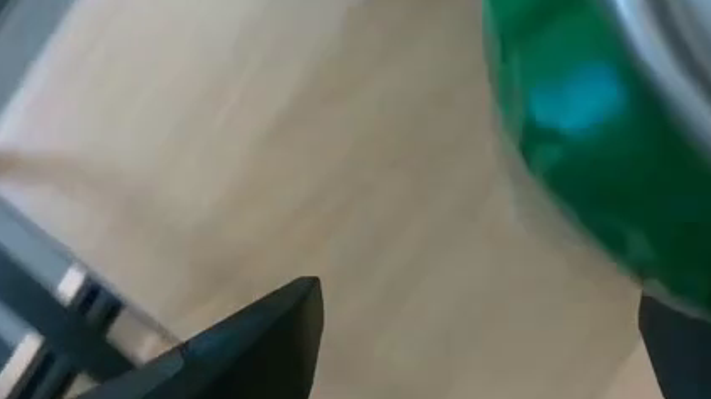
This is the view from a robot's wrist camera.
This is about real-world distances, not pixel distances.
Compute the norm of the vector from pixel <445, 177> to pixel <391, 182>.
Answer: ~1.5 cm
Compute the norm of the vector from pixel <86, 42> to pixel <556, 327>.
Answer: ~16.4 cm
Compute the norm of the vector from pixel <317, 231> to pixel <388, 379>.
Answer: ~4.7 cm
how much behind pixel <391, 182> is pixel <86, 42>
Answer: 2.6 cm more distance.
